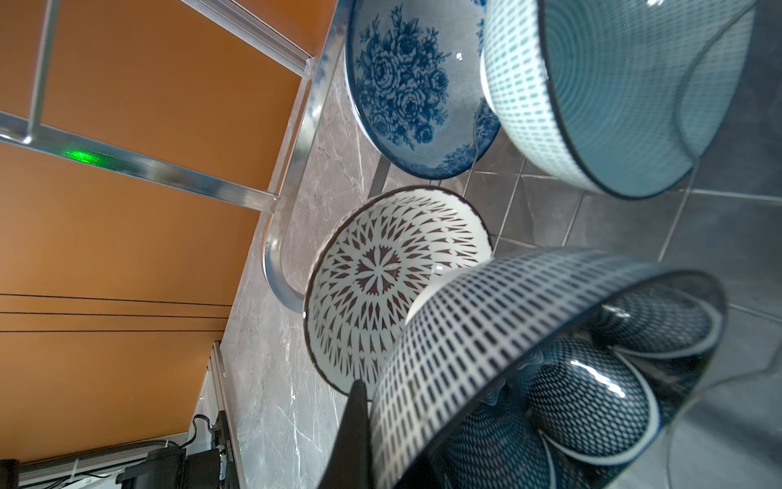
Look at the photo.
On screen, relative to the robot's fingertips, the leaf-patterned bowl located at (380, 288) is higher.
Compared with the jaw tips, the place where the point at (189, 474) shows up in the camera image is lower.
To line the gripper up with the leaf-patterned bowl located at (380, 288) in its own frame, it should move 0.3 cm to the left and 2.2 cm down.
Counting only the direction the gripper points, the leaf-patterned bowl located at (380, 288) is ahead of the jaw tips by 8.9 cm.
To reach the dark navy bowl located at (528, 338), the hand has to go right.
